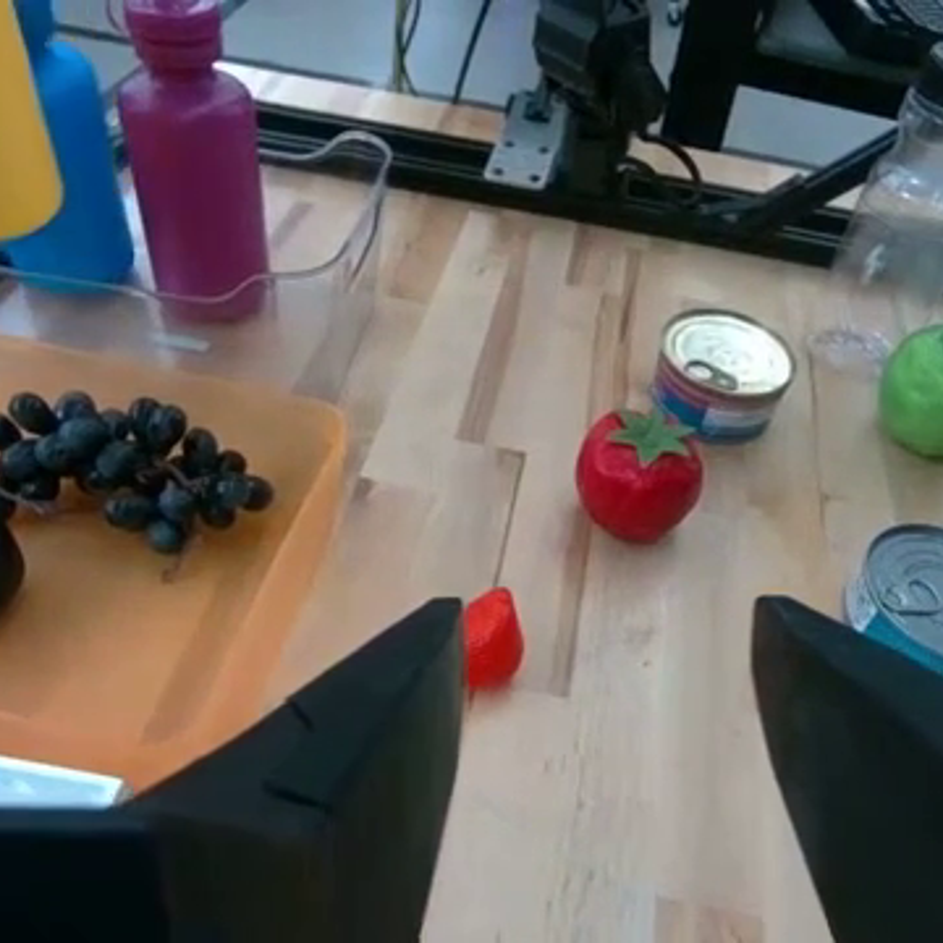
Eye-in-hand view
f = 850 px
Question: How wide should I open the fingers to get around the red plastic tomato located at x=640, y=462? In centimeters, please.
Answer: About 6.2 cm

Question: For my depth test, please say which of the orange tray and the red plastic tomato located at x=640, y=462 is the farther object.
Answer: The red plastic tomato

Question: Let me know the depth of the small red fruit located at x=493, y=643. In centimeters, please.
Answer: About 36.9 cm

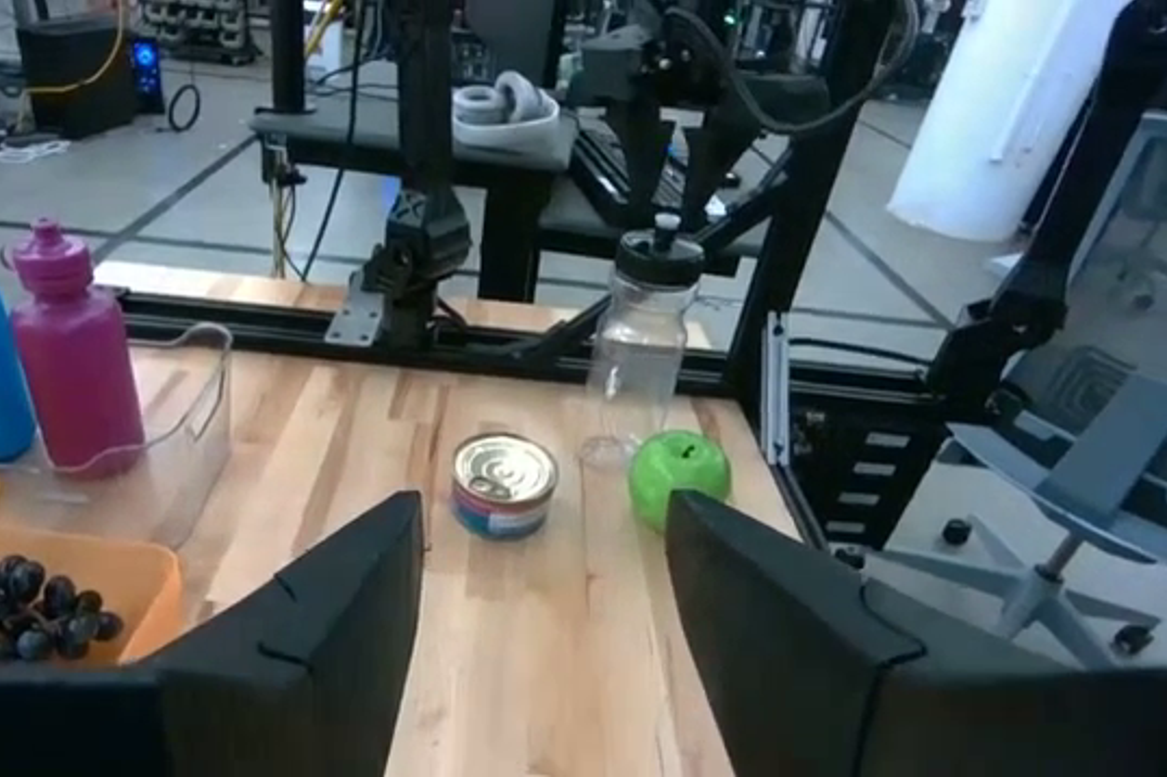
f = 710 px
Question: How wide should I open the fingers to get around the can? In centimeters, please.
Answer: About 7.6 cm

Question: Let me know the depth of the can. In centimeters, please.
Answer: About 56.0 cm

